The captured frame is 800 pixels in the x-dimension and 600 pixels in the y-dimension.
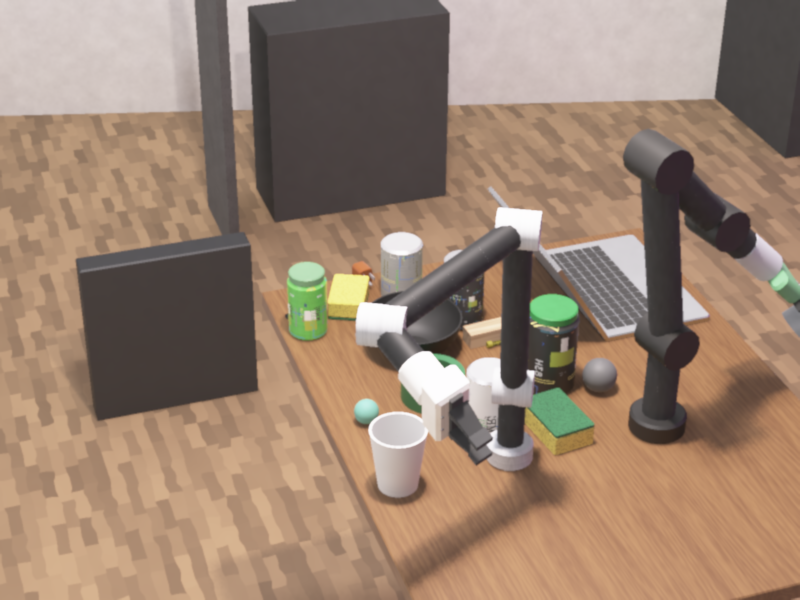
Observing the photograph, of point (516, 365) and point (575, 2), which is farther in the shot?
point (575, 2)

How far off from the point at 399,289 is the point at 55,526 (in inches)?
52.74

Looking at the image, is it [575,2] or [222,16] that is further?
[575,2]

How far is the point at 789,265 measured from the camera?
4744 millimetres

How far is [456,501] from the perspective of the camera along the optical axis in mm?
2376

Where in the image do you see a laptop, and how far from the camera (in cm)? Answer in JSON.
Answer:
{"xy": [607, 282], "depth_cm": 287.6}

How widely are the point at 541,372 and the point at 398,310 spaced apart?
600 millimetres

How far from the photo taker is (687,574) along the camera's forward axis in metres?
2.245

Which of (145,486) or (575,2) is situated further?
(575,2)

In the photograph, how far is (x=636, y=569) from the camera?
225.3 cm

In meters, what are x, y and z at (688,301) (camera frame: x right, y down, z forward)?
(0.513, 0.003, 2.826)

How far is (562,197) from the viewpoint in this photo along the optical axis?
508.9 centimetres

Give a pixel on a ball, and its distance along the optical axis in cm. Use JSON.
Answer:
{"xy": [599, 375], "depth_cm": 257.7}

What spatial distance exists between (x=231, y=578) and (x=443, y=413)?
1.758 metres

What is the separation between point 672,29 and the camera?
555.7 centimetres

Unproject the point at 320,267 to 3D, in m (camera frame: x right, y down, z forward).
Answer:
(-0.135, -0.055, 2.700)

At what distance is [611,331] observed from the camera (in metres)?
2.743

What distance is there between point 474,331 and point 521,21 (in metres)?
2.987

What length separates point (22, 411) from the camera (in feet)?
13.474
